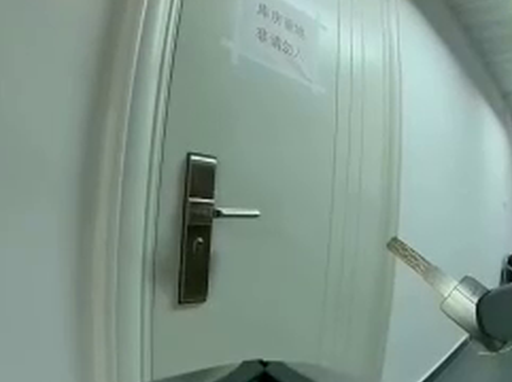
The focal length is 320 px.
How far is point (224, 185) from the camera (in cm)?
72.9
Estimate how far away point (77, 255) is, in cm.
52.1
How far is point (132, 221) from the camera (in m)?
0.581
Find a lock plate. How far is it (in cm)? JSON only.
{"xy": [194, 226], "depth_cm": 67.4}
